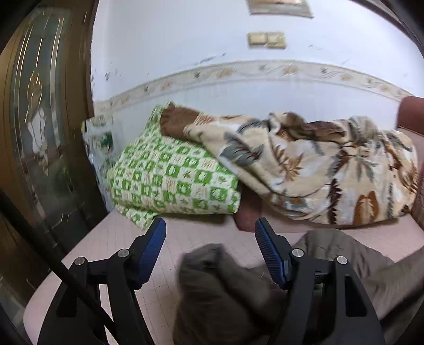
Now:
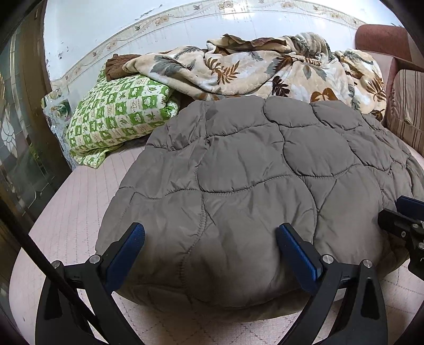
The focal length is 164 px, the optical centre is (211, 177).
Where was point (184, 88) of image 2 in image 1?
[253, 185]
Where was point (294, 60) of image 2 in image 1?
[350, 158]
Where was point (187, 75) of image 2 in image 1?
[258, 171]
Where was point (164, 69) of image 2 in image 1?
[236, 158]
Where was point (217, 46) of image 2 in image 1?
[281, 123]
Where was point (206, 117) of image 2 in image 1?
hidden
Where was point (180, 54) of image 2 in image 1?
[245, 127]
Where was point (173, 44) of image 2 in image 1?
[233, 105]
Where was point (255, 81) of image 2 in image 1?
[316, 185]
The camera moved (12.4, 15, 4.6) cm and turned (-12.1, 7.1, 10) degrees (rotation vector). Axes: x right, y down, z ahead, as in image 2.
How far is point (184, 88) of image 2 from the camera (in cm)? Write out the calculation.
In image 1: (253, 185)
Lens distortion: too large to triangulate
Estimated depth: about 38.4 cm
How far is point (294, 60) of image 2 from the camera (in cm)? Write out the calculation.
In image 1: (350, 158)
Lens distortion: too large to triangulate
Estimated depth: about 37.9 cm
